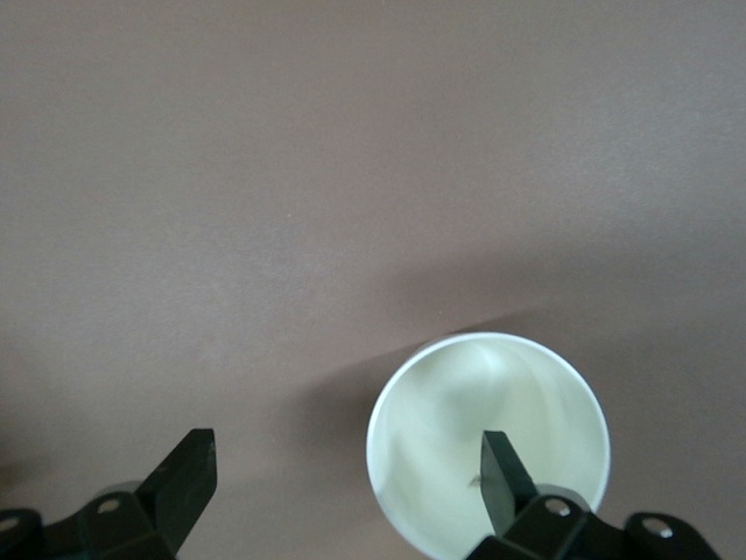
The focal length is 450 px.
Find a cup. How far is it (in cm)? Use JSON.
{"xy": [464, 385], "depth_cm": 22.1}
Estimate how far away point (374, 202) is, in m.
0.228
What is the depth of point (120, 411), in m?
0.235
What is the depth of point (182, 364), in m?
0.233
